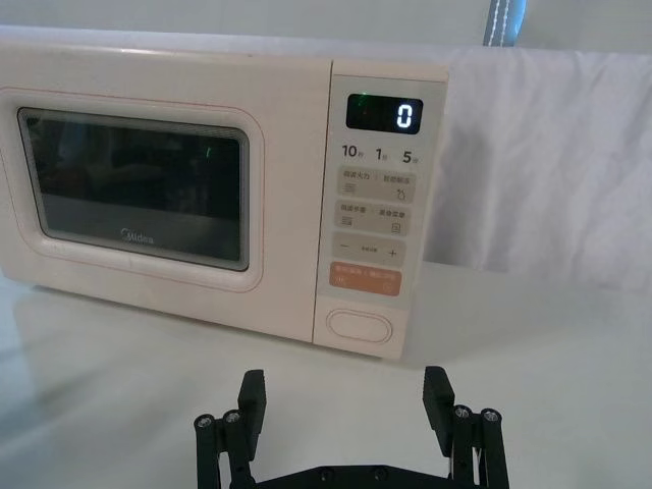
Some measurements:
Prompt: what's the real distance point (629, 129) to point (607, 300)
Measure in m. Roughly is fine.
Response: Around 0.24 m, point to point.

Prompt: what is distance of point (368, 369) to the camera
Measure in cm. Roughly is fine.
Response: 36 cm, roughly.

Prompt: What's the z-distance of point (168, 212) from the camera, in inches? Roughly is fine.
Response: Approximately 14 in.

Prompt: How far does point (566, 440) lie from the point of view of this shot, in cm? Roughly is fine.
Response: About 30 cm.

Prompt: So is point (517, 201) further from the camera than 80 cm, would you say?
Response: No.

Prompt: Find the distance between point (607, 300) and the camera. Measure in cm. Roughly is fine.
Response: It's 52 cm away.

